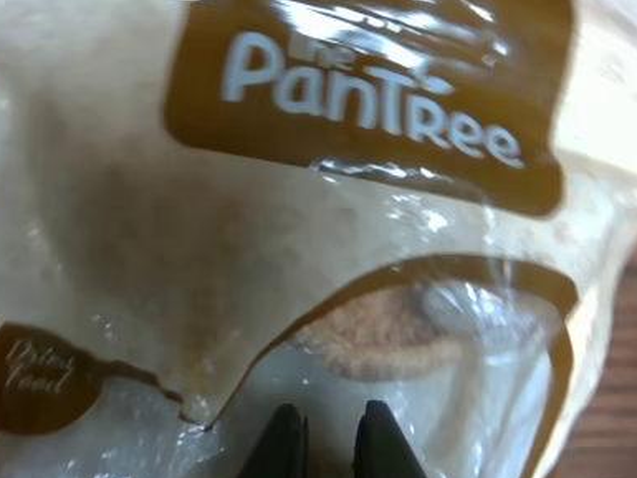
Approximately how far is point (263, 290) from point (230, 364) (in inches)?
0.64

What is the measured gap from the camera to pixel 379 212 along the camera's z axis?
10.6cm

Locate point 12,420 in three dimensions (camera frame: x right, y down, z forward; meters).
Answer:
(-0.060, 0.036, 0.105)

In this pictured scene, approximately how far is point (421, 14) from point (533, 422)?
3.70 inches

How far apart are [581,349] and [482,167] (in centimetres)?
5.1

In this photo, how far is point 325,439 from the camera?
0.11 meters

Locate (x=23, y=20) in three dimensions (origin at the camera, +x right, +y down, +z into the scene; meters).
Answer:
(-0.053, -0.039, 0.096)

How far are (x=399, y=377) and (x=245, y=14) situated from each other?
7.8 cm

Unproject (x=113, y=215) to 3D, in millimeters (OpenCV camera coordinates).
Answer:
(-38, -4, 101)

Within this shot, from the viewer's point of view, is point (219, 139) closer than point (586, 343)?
Yes

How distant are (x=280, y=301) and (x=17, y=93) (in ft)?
0.20

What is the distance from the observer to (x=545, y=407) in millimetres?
124

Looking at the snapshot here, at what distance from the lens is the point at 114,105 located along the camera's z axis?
0.10 m

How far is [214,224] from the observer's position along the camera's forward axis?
0.10 metres

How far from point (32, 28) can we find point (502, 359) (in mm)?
114

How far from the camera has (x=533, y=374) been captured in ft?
0.40

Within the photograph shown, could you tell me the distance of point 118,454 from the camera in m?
0.11

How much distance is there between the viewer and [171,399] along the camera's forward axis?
0.347 ft

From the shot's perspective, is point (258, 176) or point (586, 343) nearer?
point (258, 176)

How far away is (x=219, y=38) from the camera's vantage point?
0.10 meters
